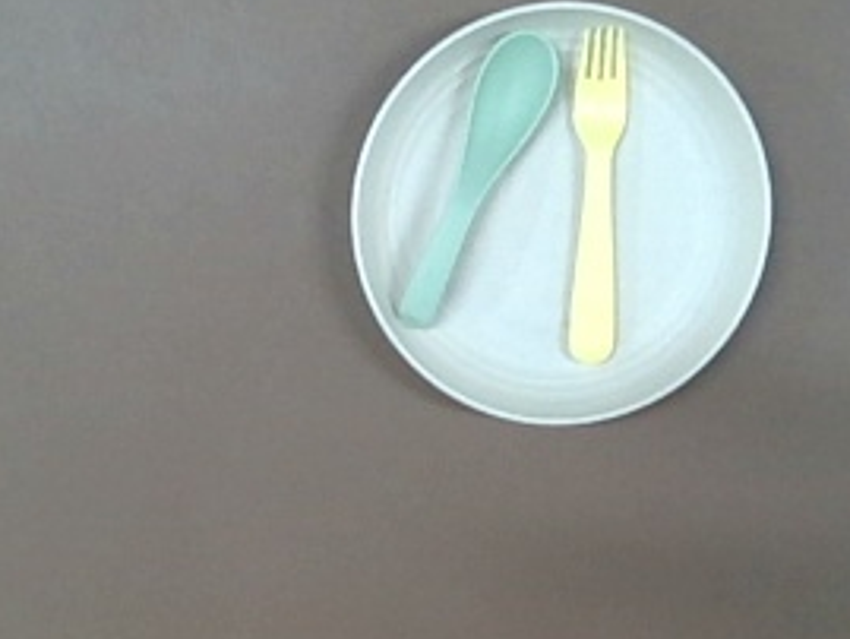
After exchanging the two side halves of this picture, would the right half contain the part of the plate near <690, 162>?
no
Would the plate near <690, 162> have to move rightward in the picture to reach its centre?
no
